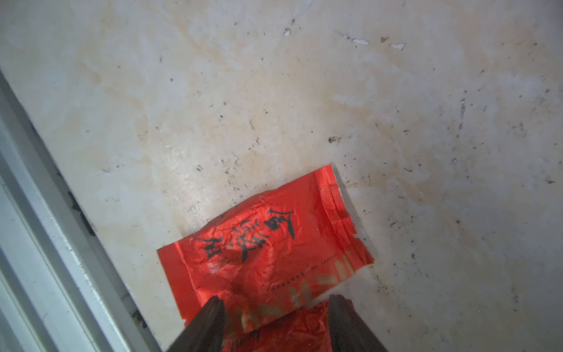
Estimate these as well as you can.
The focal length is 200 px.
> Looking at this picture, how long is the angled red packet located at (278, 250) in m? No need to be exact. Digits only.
0.10
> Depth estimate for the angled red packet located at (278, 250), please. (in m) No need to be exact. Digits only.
0.10
